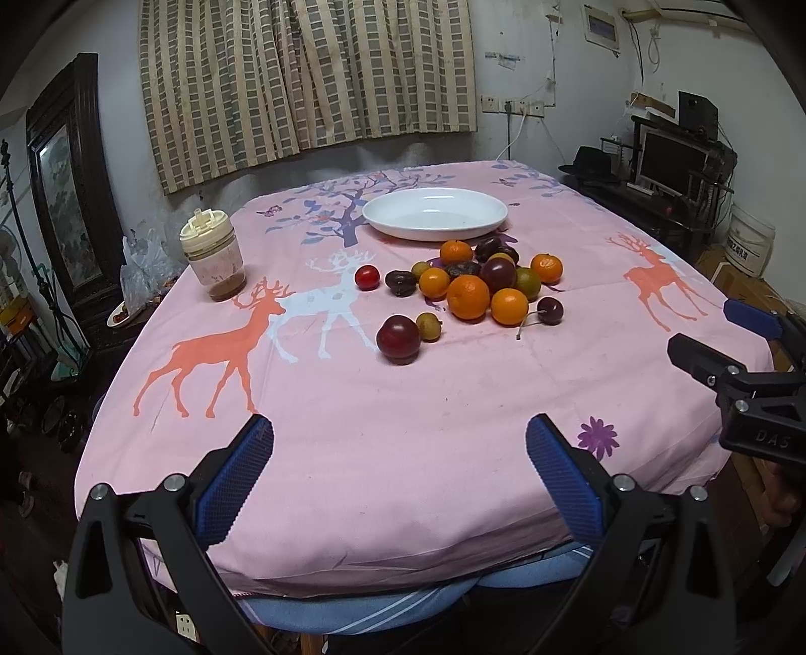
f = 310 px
To be placed on the round dark-red plum, does the shallow white oval dish at (434, 214) have to go down or up in the frame? Answer: down
The lidded plastic jar is the target. Does the shallow white oval dish at (434, 214) need to go farther from the camera or closer to it to reach it? Answer with one word. Answer: closer
Is the round dark-red plum narrow enough to fit between fingers with a 0.1 metres opening? Yes or no? Answer: yes
To get the small yellow-brown fruit at (428, 325) over to the lidded plastic jar, would it have to go right or left in the image? Answer: left
to bring the small yellow-brown fruit at (428, 325) to the shallow white oval dish at (434, 214), closer to camera or farther from camera? Answer: farther
Measured against the shallow white oval dish at (434, 214), does the lidded plastic jar sit left or right in the frame? Answer: left
